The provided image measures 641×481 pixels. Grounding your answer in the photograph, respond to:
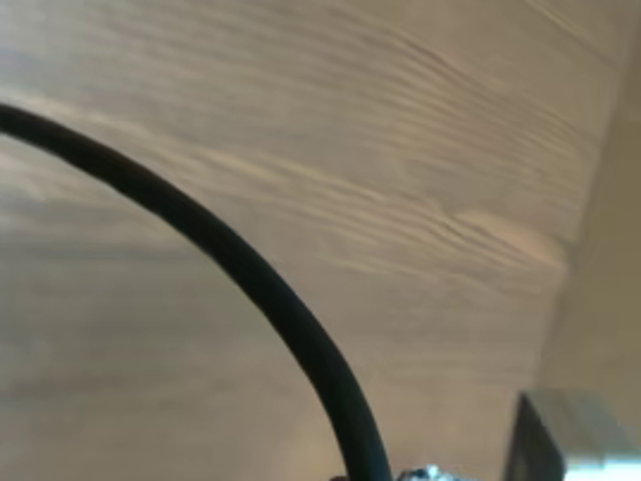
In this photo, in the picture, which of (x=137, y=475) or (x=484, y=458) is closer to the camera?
(x=137, y=475)

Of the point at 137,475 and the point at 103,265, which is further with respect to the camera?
the point at 137,475

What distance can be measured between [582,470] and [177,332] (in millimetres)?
393

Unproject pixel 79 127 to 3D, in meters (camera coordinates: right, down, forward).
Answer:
(-0.136, -0.064, 0.457)

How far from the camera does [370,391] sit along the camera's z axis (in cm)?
70.0

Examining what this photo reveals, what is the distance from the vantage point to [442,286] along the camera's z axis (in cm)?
73.7

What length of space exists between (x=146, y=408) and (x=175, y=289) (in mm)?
84

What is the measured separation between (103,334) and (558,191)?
1.775 feet

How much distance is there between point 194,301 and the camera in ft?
1.780

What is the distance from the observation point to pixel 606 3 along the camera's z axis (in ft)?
2.699

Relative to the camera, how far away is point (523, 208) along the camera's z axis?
803 millimetres

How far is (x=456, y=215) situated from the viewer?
0.725 metres

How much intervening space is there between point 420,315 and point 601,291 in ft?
0.908

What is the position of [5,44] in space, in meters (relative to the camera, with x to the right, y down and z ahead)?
(-0.162, -0.102, 0.419)

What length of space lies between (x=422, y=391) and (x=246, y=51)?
1.288 ft

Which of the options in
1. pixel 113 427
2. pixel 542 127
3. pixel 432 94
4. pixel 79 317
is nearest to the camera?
pixel 79 317

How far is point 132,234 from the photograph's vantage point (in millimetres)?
496

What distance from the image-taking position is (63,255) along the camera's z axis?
0.469 m

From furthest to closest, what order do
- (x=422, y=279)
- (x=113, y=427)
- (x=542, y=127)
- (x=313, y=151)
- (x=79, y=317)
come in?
1. (x=542, y=127)
2. (x=422, y=279)
3. (x=313, y=151)
4. (x=113, y=427)
5. (x=79, y=317)

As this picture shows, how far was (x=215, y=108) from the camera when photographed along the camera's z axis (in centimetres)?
51.5

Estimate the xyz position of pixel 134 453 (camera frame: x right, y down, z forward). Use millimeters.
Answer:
(-125, 146, 539)

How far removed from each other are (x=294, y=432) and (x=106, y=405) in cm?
18.3
